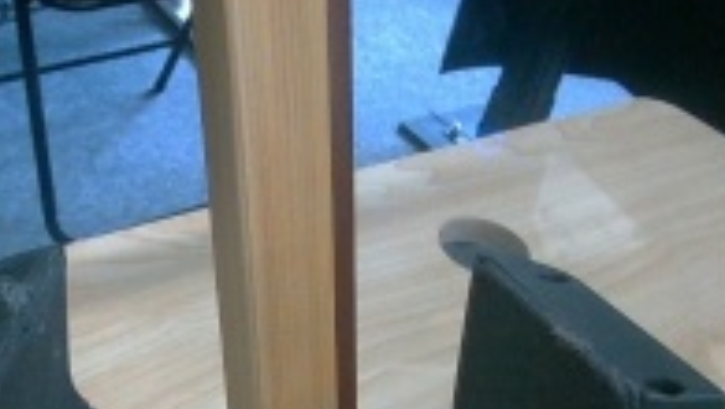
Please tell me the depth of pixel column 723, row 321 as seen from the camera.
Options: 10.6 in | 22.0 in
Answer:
10.6 in
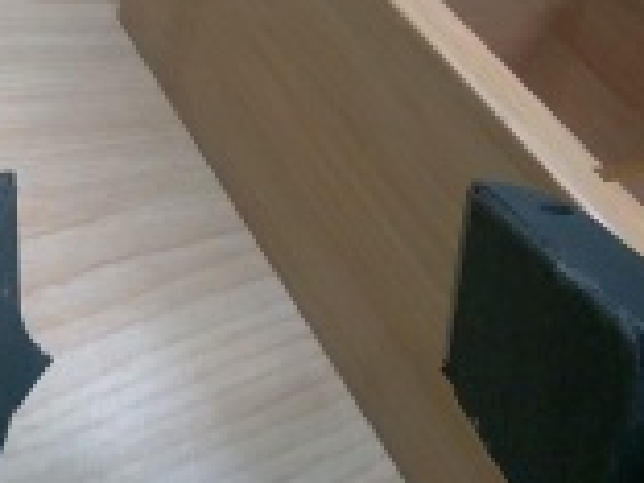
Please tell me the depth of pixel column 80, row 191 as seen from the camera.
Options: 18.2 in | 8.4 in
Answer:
8.4 in
